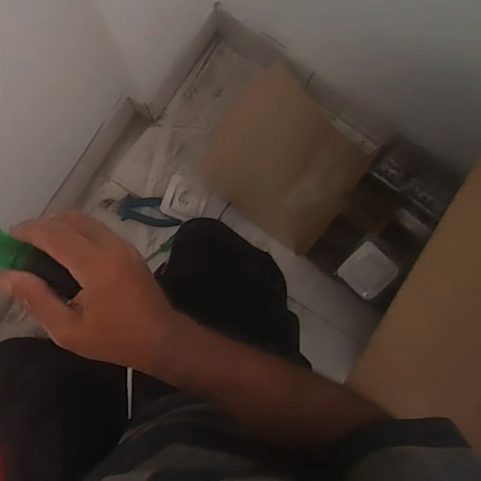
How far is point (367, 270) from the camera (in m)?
0.720
